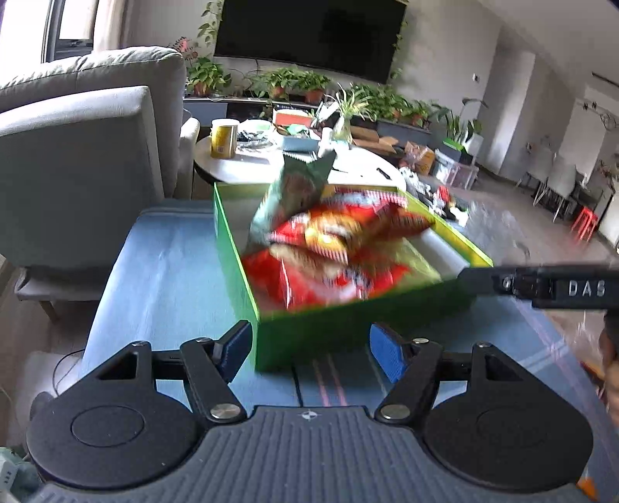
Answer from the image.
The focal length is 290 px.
- Is the green bag at <294, 194> more remote from the camera than the spot at pixel <154, 76>? Answer yes or no.
= No.
- Give me the range from the camera to the grey sofa at <77, 155>. (in centimetres)
= 30.8
- Can you tell if the red bag at <341, 240> is more than 20 centimetres away from the camera? Answer yes or no.
= Yes.
- At what distance from the camera does the green box at <236, 267> appear, in centimetres?
= 22.2
